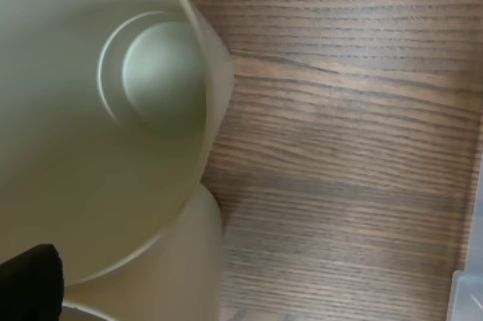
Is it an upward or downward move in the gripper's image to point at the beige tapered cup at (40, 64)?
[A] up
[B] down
A
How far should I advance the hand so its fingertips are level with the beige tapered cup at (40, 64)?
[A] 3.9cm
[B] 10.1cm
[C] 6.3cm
B
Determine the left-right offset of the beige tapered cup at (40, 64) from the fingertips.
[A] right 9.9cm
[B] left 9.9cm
B
